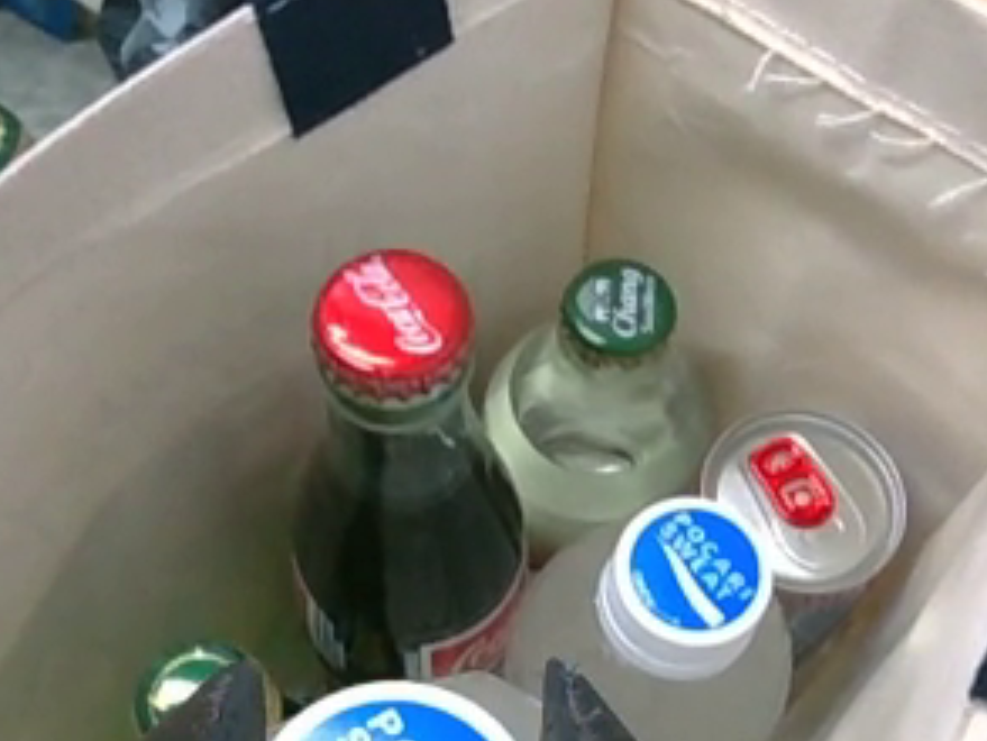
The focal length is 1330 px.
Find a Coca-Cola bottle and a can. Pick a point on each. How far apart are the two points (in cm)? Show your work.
Coca-Cola bottle: pixel (409, 537), depth ≈ 27.5 cm
Can: pixel (820, 486), depth ≈ 33.3 cm
Offset in the image plane ≈ 10.2 cm
Depth offset = 33.3 - 27.5 = 5.8 cm
Total distance = √(offset in the image plane² + depth offset²) = √(10.2² + 5.8²) = 11.7 cm
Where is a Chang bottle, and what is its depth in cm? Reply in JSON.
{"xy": [597, 409], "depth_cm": 33.2}
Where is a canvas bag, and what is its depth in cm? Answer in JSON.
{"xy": [917, 223], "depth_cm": 27.5}
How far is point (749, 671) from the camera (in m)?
0.27
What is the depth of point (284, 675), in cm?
35.7
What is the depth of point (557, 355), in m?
0.33
